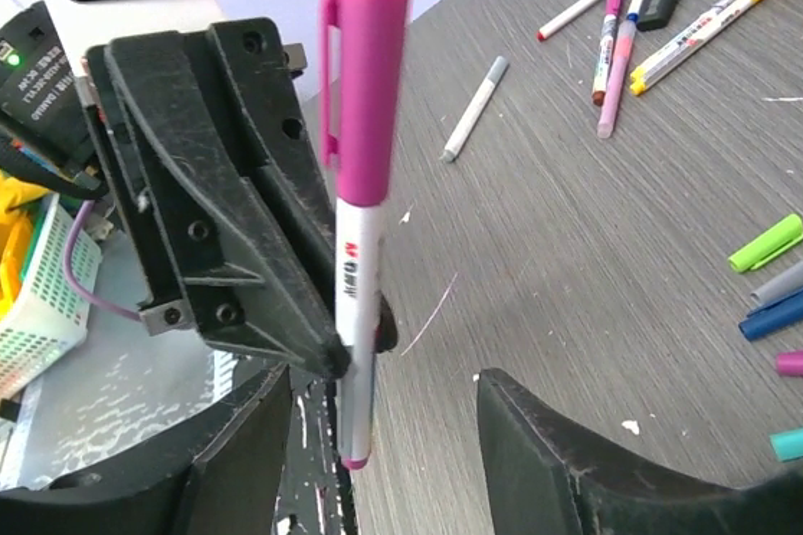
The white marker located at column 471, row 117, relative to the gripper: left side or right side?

Right

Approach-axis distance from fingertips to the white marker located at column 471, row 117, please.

395 millimeters

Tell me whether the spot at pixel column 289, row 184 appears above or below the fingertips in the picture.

Above

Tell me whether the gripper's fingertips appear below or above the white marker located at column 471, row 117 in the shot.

Below

